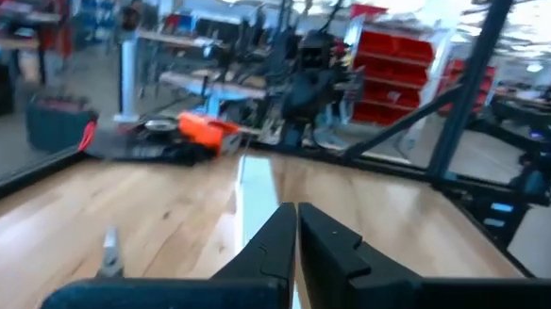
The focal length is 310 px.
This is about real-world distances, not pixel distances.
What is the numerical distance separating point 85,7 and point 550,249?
5515mm

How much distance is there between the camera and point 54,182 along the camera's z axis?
46.4 cm

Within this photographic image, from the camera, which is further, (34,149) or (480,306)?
(34,149)

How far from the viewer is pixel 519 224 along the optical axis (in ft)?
2.466

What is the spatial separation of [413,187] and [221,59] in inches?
90.53

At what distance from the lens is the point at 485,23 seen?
655 millimetres

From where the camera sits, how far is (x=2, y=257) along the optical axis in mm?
306

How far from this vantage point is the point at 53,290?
27.8 centimetres

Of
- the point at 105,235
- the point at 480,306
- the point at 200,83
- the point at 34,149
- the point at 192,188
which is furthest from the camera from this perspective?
the point at 34,149

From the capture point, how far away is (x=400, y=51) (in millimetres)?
3522

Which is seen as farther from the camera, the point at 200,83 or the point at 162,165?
the point at 200,83

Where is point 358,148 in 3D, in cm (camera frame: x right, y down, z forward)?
(20.3, -1.5, 74.8)

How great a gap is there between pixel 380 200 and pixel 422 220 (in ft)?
0.269

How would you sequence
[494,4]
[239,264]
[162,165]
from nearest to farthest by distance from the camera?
[239,264], [162,165], [494,4]

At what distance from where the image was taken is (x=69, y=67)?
4234 millimetres

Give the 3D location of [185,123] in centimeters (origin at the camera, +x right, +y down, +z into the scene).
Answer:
(-21.3, -7.2, 72.0)

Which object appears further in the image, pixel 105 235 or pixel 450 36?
pixel 450 36

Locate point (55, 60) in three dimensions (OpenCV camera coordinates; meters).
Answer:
(-2.973, -1.267, 4.063)

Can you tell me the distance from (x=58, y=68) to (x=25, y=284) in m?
4.885

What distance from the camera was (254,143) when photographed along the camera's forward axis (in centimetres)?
77.0

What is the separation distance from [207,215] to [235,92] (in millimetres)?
2105

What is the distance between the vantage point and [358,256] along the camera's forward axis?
0.214 feet

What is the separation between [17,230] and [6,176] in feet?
0.403
